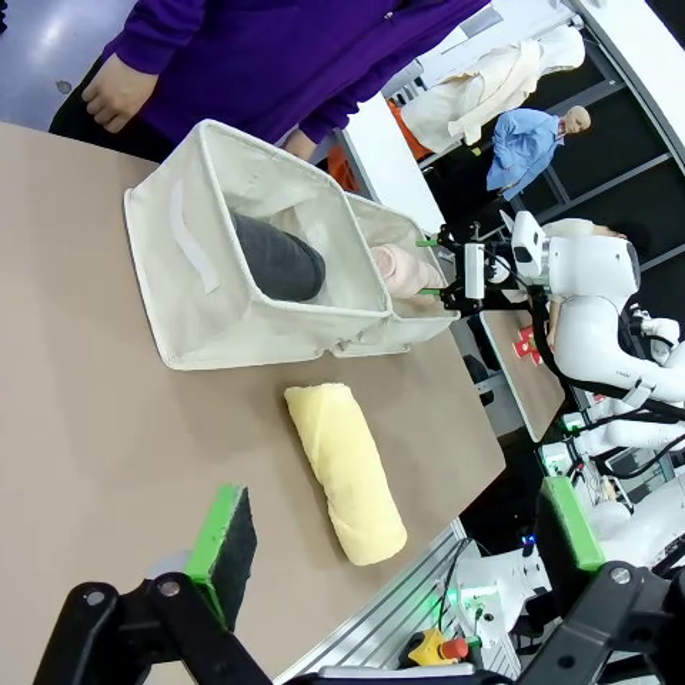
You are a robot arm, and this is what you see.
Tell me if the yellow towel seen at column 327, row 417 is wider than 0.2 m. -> No.
